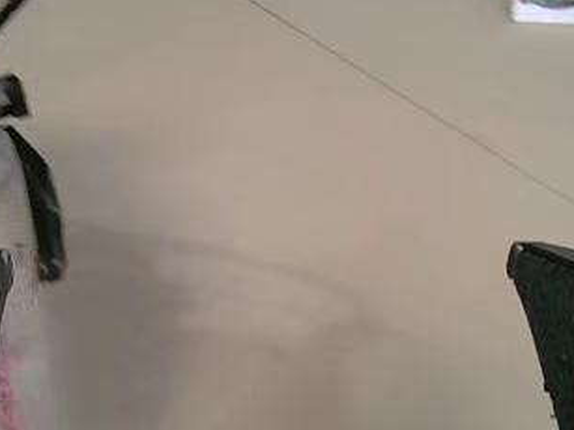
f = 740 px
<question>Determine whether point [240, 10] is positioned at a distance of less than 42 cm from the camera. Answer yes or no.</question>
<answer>No</answer>
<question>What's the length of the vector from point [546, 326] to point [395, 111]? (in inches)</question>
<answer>I'd say 15.0 in.</answer>
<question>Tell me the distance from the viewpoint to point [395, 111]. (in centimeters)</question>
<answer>The camera is 46.9 cm from point [395, 111].</answer>
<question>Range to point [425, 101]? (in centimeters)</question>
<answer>It's 47.7 cm away.</answer>
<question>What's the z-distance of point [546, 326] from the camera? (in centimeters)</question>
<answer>It's about 9.7 cm away.</answer>
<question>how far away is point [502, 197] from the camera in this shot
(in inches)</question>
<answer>Somewhere near 15.2 in.</answer>
